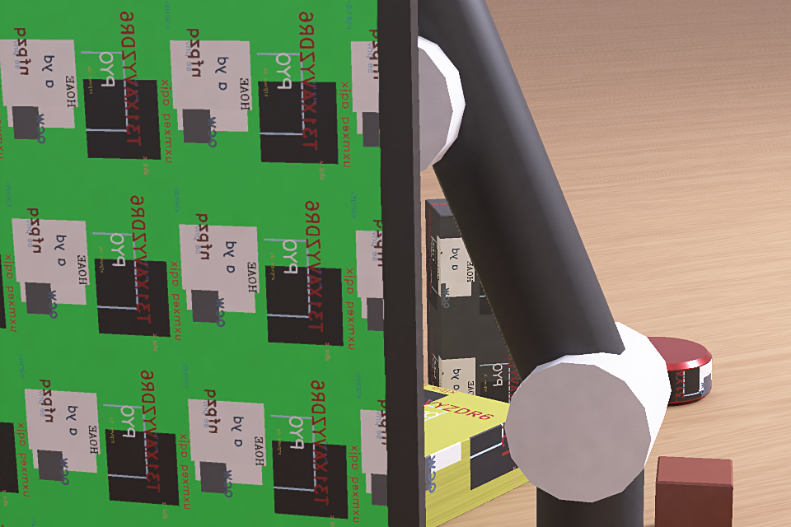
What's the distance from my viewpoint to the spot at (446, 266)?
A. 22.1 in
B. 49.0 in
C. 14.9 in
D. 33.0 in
B. 49.0 in
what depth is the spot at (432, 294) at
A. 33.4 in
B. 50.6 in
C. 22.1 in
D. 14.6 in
B. 50.6 in
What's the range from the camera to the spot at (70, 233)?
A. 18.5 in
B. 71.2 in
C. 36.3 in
A. 18.5 in
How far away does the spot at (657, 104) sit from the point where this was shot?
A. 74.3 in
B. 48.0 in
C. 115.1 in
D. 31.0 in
C. 115.1 in
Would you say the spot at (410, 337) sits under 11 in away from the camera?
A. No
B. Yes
A. No
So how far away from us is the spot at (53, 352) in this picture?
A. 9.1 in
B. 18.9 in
B. 18.9 in
